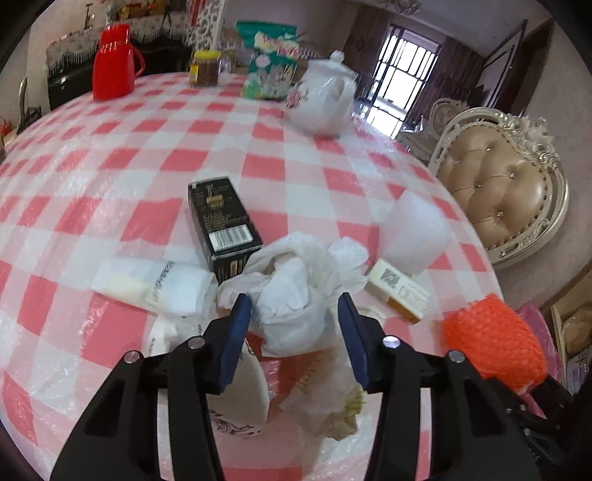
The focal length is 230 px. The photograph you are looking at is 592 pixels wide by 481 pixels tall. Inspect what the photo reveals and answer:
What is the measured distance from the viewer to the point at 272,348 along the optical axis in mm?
116

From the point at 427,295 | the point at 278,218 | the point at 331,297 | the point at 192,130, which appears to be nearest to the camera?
the point at 331,297

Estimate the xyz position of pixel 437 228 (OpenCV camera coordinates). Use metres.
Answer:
(0.133, -0.014, 0.183)

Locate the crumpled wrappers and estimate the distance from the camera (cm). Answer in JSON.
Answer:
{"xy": [296, 296], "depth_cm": 12.0}

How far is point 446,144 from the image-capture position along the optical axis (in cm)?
64.7

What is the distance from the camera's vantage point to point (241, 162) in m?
0.286

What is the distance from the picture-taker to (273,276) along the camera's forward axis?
5.03 inches

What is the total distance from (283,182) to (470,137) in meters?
0.710

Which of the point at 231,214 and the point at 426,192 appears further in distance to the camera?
the point at 426,192

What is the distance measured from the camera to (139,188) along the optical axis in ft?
0.704

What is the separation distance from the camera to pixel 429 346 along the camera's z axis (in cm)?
17.6

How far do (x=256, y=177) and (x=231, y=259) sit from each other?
150mm

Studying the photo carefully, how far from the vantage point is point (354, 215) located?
0.885 ft

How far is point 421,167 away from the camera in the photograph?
18.34 inches

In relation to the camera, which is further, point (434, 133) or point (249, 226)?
point (434, 133)

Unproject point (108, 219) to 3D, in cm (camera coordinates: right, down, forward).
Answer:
(-19.5, -2.5, 17.9)

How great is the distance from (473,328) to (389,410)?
16.8 centimetres

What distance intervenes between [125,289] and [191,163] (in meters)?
0.193
